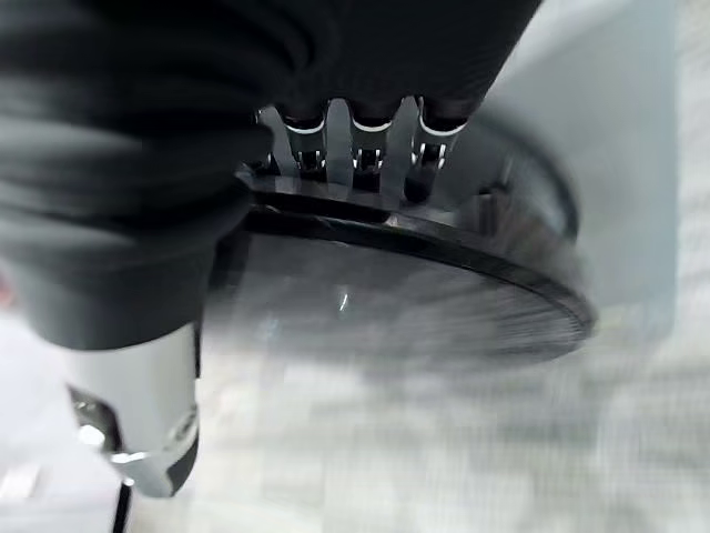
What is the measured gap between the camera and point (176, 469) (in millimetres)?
78

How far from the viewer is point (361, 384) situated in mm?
697

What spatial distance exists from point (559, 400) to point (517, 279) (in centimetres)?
43.5

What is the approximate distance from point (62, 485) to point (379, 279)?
1313mm

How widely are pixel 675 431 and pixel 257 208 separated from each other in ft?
1.757

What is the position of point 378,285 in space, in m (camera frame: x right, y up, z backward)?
(0.020, -0.001, -0.172)

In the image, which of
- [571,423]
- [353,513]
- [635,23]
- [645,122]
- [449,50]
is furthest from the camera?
[353,513]

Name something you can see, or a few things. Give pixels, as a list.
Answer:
- round dark door (423, 300)

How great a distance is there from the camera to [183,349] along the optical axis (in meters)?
0.065

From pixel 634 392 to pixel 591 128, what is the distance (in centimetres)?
43.0

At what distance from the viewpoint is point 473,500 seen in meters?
0.502

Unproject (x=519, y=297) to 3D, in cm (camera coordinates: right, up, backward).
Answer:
(8.7, -0.6, -16.7)

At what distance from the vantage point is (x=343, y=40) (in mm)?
56

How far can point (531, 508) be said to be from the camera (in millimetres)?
456

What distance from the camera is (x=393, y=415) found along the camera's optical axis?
630 millimetres

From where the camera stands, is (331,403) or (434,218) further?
(331,403)

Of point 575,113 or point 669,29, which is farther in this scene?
point 575,113

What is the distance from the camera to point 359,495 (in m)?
0.617
